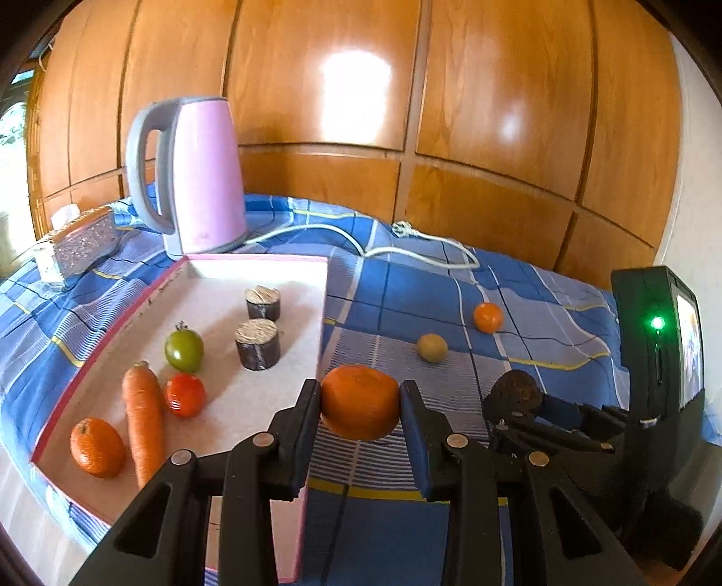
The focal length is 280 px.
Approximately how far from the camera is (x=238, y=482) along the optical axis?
0.056 metres

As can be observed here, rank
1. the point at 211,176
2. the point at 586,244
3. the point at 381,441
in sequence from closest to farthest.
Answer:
the point at 381,441 < the point at 211,176 < the point at 586,244

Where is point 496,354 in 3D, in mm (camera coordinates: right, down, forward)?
(146, 43, 267)

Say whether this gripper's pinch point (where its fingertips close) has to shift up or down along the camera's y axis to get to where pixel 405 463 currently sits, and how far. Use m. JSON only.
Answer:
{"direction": "down", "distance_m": 0.060}

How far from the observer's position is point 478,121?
1.283ft

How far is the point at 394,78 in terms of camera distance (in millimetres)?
369

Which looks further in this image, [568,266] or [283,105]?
[568,266]

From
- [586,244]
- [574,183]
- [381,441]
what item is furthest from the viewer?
[586,244]

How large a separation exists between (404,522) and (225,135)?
1.520 feet

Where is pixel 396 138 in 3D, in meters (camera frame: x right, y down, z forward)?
(0.071, -0.325, 0.438)

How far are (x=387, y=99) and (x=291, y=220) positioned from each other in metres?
0.302

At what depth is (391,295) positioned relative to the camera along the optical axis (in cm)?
33.2

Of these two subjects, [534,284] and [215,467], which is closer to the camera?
[215,467]

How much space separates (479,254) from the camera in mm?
485

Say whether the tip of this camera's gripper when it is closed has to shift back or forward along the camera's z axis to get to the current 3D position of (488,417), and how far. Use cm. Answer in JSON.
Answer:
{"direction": "forward", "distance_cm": 4.7}

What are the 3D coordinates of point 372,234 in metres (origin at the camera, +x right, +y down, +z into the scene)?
(0.025, -0.140, 0.475)

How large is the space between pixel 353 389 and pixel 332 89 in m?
0.532

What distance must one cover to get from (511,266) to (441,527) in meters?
0.471

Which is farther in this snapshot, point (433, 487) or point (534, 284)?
point (534, 284)

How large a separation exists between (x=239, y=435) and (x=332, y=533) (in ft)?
0.277

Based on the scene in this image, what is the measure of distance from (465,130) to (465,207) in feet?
0.512

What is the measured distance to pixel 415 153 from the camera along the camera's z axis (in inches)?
17.96

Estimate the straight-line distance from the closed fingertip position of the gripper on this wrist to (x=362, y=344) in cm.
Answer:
12.2

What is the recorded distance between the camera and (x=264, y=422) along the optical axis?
0.166 meters

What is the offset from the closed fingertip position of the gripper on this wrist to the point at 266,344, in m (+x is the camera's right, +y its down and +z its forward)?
(-0.066, -0.012, 0.062)

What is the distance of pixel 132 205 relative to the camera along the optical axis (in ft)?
1.669

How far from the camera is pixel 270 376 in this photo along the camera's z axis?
0.201m
